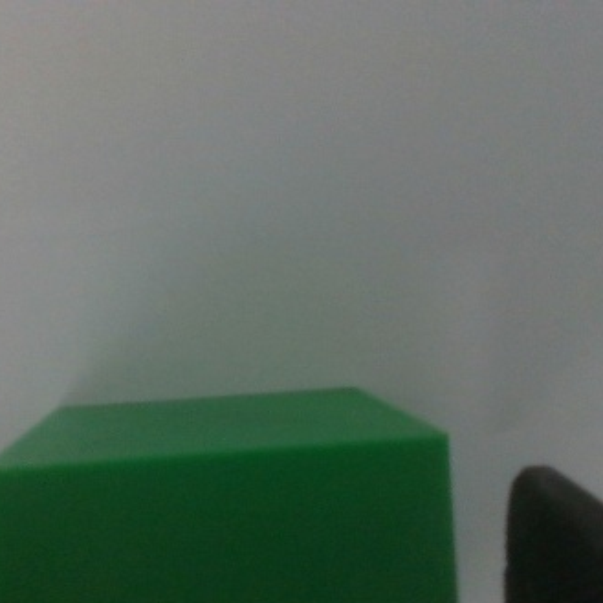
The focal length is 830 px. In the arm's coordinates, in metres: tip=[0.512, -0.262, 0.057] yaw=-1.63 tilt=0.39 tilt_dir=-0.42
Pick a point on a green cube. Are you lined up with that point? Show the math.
Green cube: pixel (217, 532)
Spot straight below the gripper: (281, 546)
Offset right in the image: about -0.012 m
Offset up in the image: about 0.008 m
Image right, in the arm's axes = (cos(yaw), sin(yaw)) = (cos(-1.63), sin(-1.63)) = (-0.059, -0.998)
Image up, in the arm's axes = (-sin(yaw), cos(yaw)) = (0.998, -0.059)
Move = offset right * image right + offset up * image up = -0.012 * (-0.059, -0.998) + 0.008 * (0.998, -0.059) = (0.009, 0.012) m
Target = tip + move = (0.512, -0.262) + (0.009, 0.012) = (0.521, -0.250) m
Distance to move = sqrt(0.009^2 + 0.012^2) = 0.015 m
Lined up (within 0.02 m)? 0.015 < 0.02, so yes
